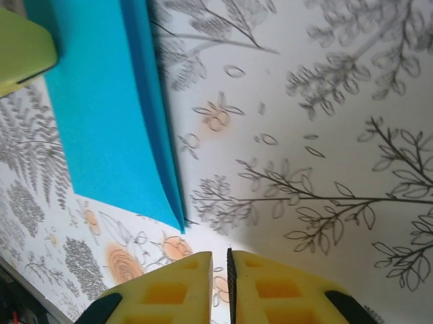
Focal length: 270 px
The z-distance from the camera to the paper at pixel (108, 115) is 12.1 centimeters.
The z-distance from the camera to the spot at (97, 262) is 18.1 centimeters.
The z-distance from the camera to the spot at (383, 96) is 6.2 centimeters.
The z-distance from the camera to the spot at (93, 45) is 11.1 centimeters.
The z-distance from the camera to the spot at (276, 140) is 8.1 centimeters.
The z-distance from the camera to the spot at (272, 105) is 7.8 centimeters.
